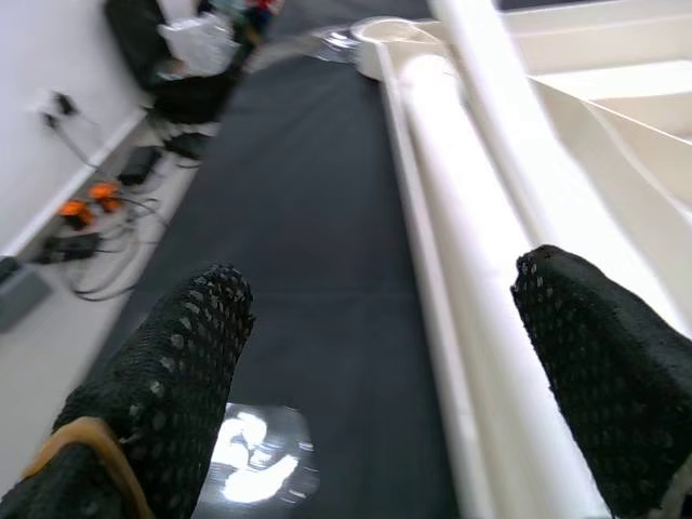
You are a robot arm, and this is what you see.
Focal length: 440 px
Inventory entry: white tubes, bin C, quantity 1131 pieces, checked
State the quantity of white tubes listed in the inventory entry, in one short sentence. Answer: The entry lists 1131 pieces.
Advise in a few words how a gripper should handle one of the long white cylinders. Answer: Grip gently around its middle
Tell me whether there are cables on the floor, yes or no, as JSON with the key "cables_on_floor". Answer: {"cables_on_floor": "yes"}
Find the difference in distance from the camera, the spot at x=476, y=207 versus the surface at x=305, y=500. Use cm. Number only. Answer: 2.9
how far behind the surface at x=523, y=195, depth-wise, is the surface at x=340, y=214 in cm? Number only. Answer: 7.4
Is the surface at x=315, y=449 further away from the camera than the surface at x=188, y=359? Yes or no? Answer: Yes.
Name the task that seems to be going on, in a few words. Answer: Handling long white tubes
